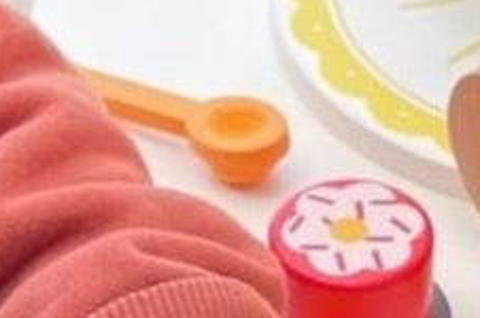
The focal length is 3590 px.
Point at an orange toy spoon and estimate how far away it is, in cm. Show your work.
Pixel: (202, 126)
Opposite edges: (79, 71), (283, 155)
Apparent size = √((283 - 79)² + (155 - 71)²) = 221 px
Physical size ≈ 4.9 cm
Distance = focal length · physical size / apparent size = 3590 · 4.9 / 221 = 79.6 cm
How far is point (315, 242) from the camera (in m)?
0.75
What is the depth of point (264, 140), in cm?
79.4
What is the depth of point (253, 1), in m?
0.85
